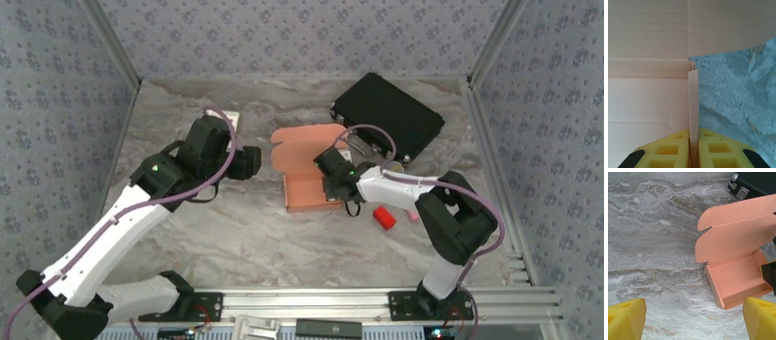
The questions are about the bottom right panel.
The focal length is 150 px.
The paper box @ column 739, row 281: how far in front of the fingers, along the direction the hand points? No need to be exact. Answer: ~0.24 m
